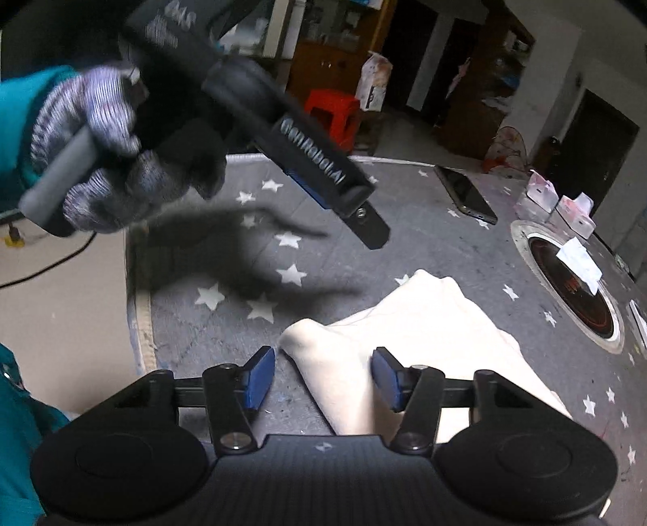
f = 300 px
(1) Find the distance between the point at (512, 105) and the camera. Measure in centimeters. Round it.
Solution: 301 cm
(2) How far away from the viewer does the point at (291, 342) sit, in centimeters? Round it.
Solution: 17 cm
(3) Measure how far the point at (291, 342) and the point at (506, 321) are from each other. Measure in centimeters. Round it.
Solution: 22 cm
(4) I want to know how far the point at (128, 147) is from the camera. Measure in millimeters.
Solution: 98 mm
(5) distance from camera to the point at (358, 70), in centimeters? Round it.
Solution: 187 cm
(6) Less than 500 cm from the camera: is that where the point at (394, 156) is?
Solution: yes
